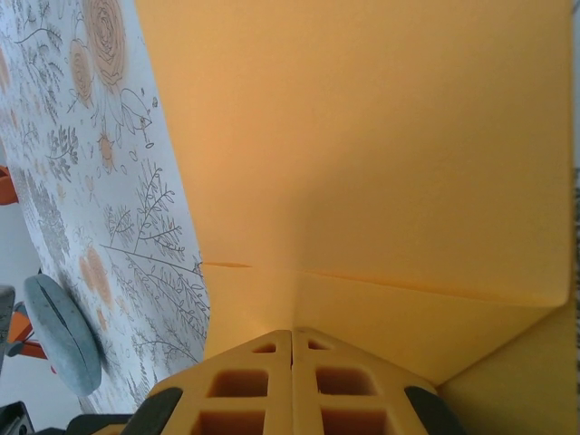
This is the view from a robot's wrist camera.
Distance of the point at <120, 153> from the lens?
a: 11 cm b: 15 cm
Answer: b
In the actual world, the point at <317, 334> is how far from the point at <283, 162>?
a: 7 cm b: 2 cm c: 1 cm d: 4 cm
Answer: d
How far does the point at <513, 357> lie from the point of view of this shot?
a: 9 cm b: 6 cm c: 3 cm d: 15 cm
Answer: b
